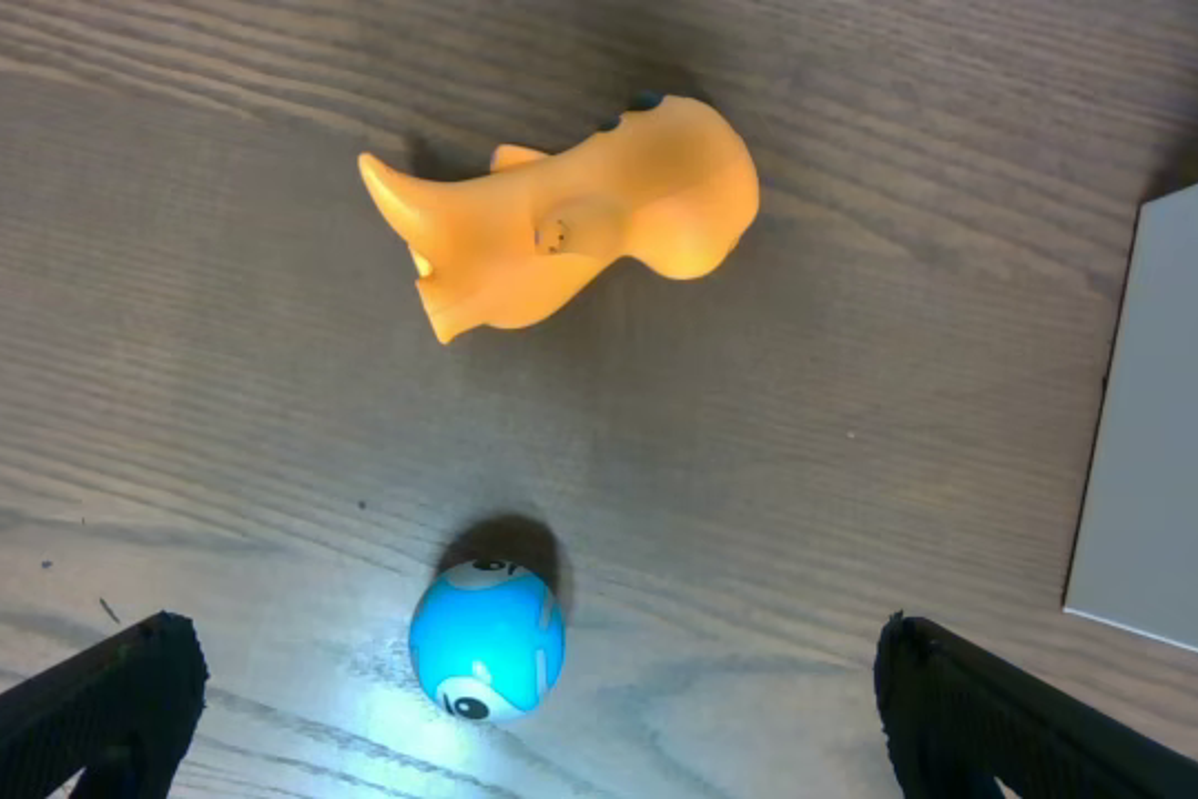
> Ranking the objects by how close they appear to the image's bottom edge, closest first, does the yellow toy at pixel (513, 234) rank above the blue ball at pixel (489, 622)?
Options: yes | no
no
> Cutting away the image from the bottom up, is the yellow toy at pixel (513, 234) gone before the blue ball at pixel (489, 622)?
Options: no | yes
no
